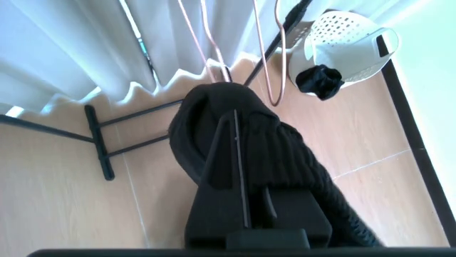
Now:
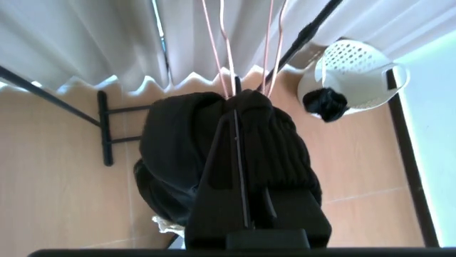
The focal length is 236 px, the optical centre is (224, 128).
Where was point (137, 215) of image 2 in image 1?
[148, 223]
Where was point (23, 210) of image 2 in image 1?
[32, 240]
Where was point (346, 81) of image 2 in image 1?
[336, 54]
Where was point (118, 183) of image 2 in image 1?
[123, 195]
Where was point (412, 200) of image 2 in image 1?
[416, 161]
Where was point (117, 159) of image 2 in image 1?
[118, 172]
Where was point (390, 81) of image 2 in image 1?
[381, 48]
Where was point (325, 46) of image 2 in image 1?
[312, 22]
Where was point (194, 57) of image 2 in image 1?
[178, 54]
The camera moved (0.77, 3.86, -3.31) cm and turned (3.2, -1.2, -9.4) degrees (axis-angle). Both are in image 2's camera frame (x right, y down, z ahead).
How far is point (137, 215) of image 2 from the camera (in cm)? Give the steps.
In image 1: (148, 223)
Lens distortion: small
Corrected for the turn = (148, 223) rotated by (-3.2, 1.2, 9.4) degrees = (136, 224)
Disparity in y = 224 - 215 = 9 px, too small to triangulate
Estimated depth ≈ 120.7 cm
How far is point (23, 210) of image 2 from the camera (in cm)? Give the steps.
In image 1: (32, 240)
Lens distortion: small
Corrected for the turn = (32, 240) rotated by (-3.2, 1.2, 9.4) degrees = (19, 221)
Disparity in y = 221 - 210 = 11 px
Pixels from centre = 221 - 128 = 93 px
Depth = (focal length × move down - pixels from centre × move ahead) / disparity = (236 × 3.86 - 93 × (-3.31)) / 11 = (910.96 - (-307.83)) / 11 = 1218.79 / 11 = 110.8 cm
